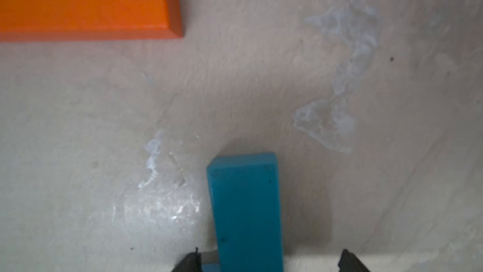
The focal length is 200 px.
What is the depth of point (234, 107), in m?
0.090
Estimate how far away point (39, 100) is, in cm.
8.6
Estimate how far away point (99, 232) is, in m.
0.101
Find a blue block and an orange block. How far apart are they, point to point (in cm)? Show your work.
Blue block: pixel (242, 177), depth ≈ 8.2 cm
Orange block: pixel (47, 9), depth ≈ 6.7 cm
Offset in the image plane ≈ 8.4 cm
Depth offset = 8.2 − 6.7 = 1.5 cm
Distance = √(offset in the image plane² + depth offset²) = √(8.4² + 1.5²) = 8.5 cm
